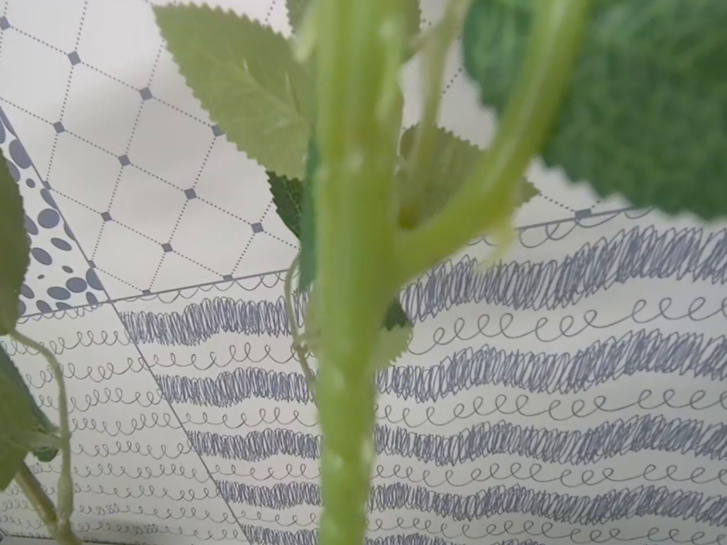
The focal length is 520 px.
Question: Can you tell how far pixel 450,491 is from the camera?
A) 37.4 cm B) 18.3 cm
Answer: A

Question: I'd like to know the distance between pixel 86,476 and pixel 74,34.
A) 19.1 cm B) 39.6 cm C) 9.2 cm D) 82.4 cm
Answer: B

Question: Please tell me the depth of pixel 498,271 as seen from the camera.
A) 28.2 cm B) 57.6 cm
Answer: A

